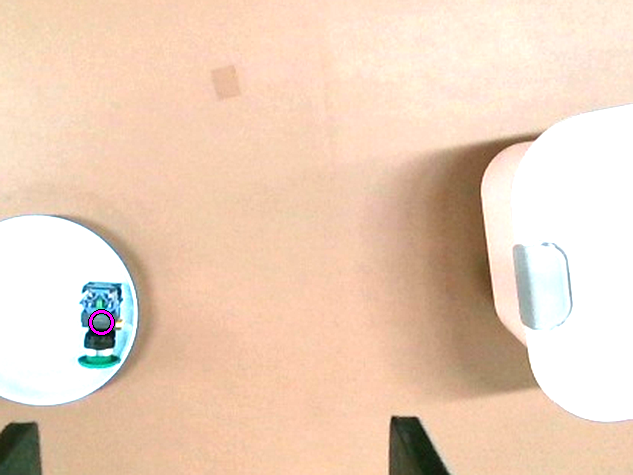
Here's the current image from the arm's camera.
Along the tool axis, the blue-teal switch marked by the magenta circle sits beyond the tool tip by 14.9in.
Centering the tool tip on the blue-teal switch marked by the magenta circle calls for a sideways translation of 5.3in left.
